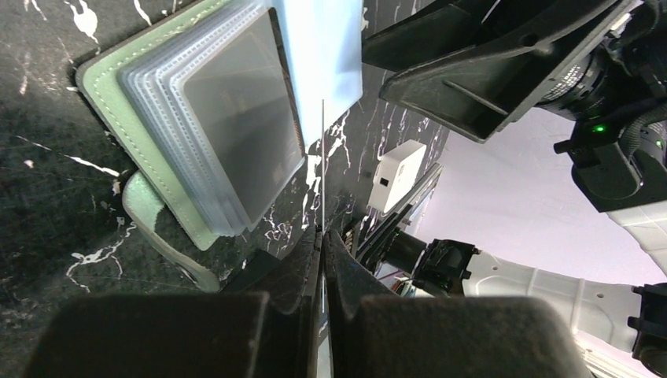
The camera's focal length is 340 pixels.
Query: Give me the depth of pixel column 550, row 121.
Result: 619 millimetres
Query: Figure out whether pixel column 40, row 328 or pixel column 631, row 89 is nearer the camera.
Result: Pixel column 40, row 328
Query: Report the depth value at pixel column 362, row 113.
Result: 285 millimetres
Query: I want to know how far pixel column 290, row 132 is from the camera.
Result: 177 millimetres
Query: How far is pixel column 631, row 89 from pixel column 524, row 79?
Result: 96 millimetres
